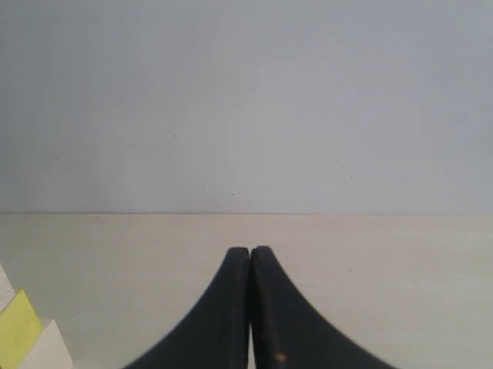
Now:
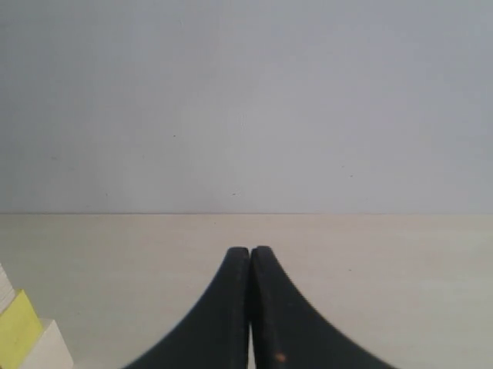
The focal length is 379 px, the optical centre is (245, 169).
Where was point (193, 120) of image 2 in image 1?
[193, 120]
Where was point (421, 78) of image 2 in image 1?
[421, 78]
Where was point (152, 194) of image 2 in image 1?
[151, 193]
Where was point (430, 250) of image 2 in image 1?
[429, 251]
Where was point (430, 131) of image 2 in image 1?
[430, 132]
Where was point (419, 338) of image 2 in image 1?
[418, 338]
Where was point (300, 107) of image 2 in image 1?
[300, 107]
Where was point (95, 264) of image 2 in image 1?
[95, 264]
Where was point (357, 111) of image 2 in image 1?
[357, 111]
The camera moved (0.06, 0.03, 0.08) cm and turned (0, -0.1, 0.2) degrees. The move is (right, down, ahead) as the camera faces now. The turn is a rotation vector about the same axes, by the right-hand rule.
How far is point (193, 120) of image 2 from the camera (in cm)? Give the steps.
Match in image 1: (193, 120)
Lens distortion: small
Without the rotation = (193, 120) rotated by (0, 0.1, -0.2) degrees = (194, 120)
Disparity in x = 194 - 193 = 1 px, too small to triangulate
Estimated depth ≈ 64.3 cm
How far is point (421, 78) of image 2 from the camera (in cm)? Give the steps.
Match in image 1: (421, 78)
Lens distortion: small
Without the rotation = (421, 78) rotated by (0, 0.1, -0.2) degrees = (421, 77)
Disparity in y = 77 - 78 = -1 px, too small to triangulate
Estimated depth ≈ 56.6 cm
